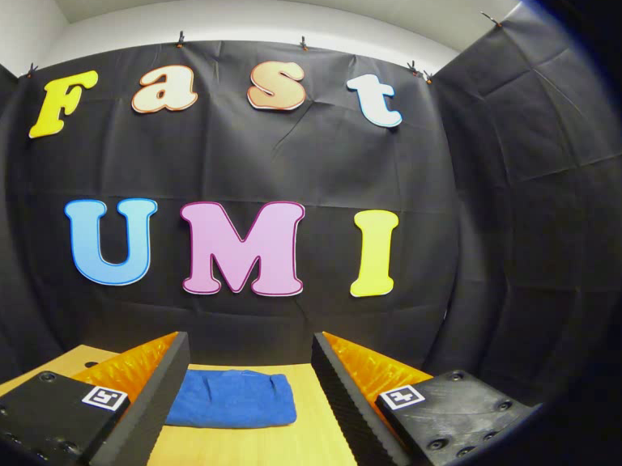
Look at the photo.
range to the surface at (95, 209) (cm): 55.0
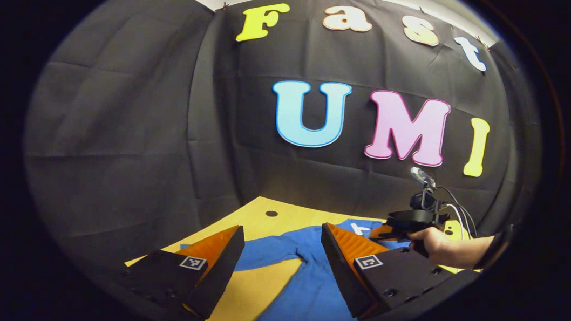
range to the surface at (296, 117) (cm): 68.8
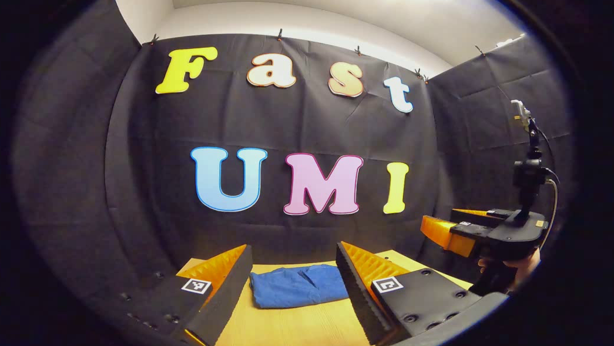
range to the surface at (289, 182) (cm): 77.2
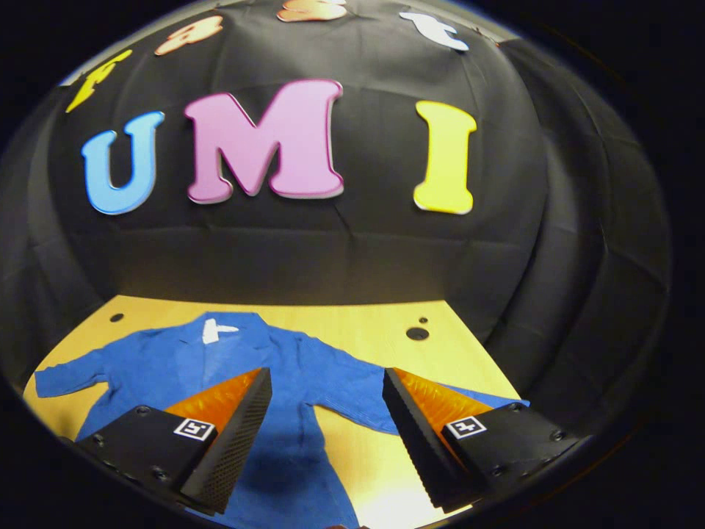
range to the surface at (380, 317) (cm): 58.6
